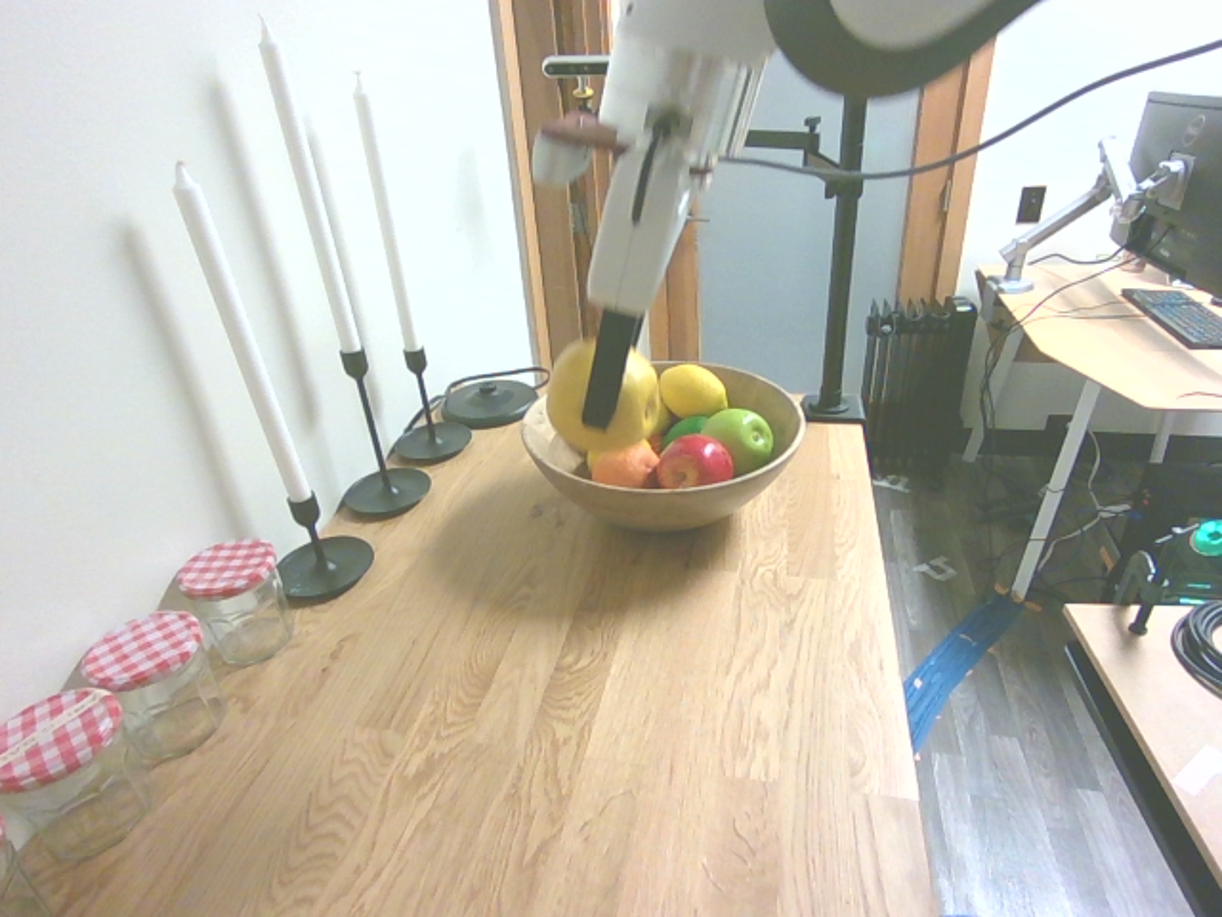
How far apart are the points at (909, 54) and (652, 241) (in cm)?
14.0
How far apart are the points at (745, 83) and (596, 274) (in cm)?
13.4
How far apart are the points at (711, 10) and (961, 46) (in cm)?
13.6
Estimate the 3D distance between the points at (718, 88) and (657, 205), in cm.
8.0
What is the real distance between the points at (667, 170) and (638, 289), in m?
0.060
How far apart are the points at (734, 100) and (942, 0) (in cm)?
13.6
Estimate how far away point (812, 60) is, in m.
0.321
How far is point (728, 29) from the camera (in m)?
0.387
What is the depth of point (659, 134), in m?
0.363
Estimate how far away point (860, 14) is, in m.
0.294
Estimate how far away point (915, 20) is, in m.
0.292
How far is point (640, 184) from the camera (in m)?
0.370
